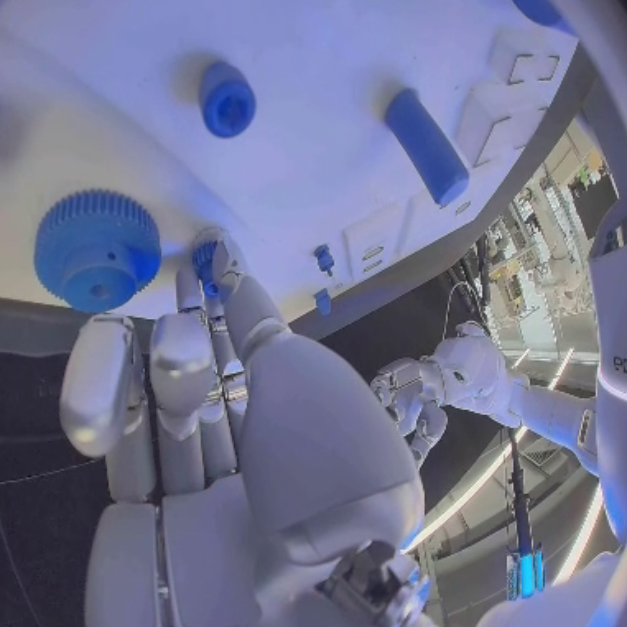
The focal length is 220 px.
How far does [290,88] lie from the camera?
0.060 m

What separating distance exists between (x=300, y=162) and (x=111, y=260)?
8.8 centimetres

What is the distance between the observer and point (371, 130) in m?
0.093

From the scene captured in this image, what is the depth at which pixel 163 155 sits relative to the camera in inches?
2.42

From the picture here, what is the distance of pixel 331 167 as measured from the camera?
0.106 meters

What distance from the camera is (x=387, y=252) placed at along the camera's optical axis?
0.836ft

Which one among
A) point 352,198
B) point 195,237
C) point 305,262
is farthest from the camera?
point 305,262

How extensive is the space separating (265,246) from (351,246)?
8.0cm

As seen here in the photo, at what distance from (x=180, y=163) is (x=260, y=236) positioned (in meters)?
0.068

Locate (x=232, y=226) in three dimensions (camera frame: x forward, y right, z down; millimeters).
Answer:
(116, -44, -40)

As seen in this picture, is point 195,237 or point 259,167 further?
point 195,237

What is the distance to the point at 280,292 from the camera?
0.235m

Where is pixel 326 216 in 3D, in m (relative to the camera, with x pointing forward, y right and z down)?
(0.151, 0.010, -0.054)

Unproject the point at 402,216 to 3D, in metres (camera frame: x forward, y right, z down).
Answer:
(0.197, 0.085, -0.073)

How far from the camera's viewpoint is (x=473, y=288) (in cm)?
71.7

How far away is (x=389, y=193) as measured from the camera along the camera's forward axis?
0.158m

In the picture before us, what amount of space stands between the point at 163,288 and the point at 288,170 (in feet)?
0.341

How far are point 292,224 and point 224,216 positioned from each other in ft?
0.153

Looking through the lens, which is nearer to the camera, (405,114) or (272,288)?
(405,114)

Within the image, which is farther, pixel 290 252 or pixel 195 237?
pixel 290 252

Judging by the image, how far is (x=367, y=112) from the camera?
0.082m

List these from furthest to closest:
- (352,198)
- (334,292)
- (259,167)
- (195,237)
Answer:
(334,292)
(352,198)
(195,237)
(259,167)

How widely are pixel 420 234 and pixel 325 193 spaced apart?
184mm
